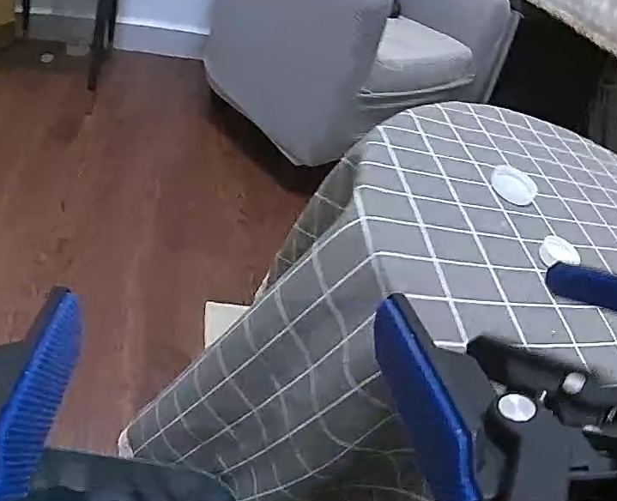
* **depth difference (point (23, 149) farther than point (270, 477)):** 0.707 meters
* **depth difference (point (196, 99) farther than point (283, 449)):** 1.123 meters
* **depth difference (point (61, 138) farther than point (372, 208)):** 0.818 meters
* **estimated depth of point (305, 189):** 1.271 meters
